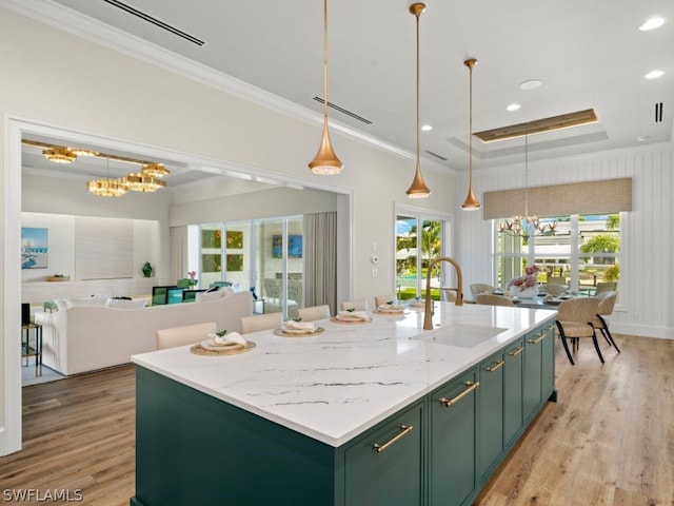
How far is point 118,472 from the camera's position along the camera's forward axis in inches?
95.9

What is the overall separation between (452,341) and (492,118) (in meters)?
3.43

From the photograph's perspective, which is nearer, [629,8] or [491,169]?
[629,8]

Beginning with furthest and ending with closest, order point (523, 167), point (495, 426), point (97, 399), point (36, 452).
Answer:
point (523, 167)
point (97, 399)
point (36, 452)
point (495, 426)

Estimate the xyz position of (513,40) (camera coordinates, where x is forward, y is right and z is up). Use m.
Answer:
(3.16, 1.43, 1.72)

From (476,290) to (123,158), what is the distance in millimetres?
6551

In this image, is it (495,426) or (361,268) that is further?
(361,268)

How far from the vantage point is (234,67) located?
11.9 feet

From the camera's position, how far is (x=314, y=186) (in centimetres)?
484

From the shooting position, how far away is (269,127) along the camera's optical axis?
4309 millimetres

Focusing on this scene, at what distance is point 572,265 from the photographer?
702 cm

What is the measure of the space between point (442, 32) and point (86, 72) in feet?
8.98

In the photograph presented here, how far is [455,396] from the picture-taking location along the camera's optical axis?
68.8 inches

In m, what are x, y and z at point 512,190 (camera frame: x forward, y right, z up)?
(7.54, 3.39, 1.21)

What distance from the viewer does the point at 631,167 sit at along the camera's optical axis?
6371mm

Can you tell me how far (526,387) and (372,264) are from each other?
318cm

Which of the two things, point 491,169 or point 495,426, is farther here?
point 491,169

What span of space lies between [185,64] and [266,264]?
5.13 metres

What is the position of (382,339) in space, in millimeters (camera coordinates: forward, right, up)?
(2271, 267, -506)

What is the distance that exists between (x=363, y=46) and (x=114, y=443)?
3631mm

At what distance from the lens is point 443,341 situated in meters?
2.69

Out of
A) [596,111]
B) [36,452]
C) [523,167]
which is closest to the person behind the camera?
[36,452]

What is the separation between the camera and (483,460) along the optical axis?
2.09m
